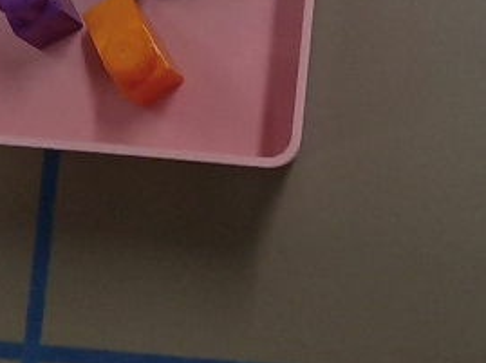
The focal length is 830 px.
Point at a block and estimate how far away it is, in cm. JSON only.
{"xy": [134, 58], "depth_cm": 45.9}
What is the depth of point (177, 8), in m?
0.509
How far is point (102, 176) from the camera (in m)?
0.494
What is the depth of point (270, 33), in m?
0.499
